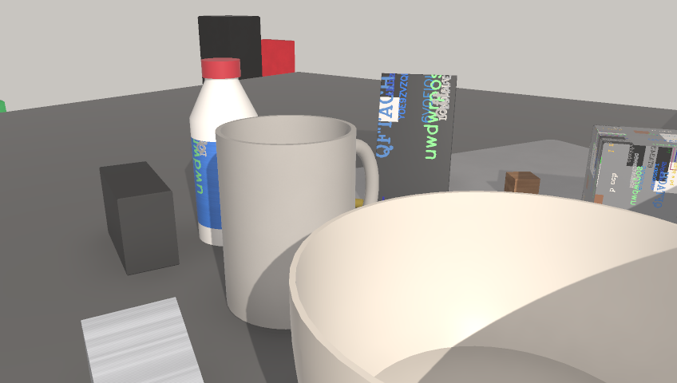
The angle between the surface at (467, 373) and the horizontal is 0°.
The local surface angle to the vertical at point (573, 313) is 19°.
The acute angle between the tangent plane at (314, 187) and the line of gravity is 0°.
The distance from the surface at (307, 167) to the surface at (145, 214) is 0.156 m.
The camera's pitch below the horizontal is 19°.
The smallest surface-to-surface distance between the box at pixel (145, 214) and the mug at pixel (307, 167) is 0.058 m.
